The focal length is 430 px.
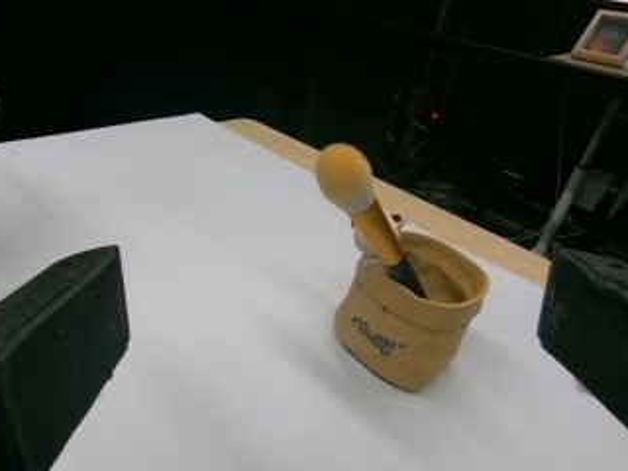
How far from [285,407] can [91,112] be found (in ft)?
4.115

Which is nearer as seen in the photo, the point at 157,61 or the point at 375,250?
the point at 375,250

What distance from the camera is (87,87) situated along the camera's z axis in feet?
3.889

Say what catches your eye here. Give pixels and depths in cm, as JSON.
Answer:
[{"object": "tan fabric pouch", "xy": [411, 324], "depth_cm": 24.7}]

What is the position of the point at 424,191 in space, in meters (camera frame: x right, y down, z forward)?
(0.520, -0.209, 2.036)

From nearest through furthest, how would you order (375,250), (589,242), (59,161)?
1. (375,250)
2. (59,161)
3. (589,242)

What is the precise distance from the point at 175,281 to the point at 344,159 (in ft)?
0.679

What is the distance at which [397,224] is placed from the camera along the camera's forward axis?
250mm

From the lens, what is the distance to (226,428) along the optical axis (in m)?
0.237

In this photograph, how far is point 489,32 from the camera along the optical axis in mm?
1803

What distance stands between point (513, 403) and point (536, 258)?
240 millimetres

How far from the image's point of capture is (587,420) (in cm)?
27.6

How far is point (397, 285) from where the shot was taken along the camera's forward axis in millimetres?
244

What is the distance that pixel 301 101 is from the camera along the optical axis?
5.327ft

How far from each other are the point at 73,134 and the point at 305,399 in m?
0.478

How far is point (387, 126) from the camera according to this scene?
67.70 inches

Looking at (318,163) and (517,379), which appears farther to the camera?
(517,379)

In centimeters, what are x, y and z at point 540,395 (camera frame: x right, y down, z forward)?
(15.0, 10.6, 28.8)
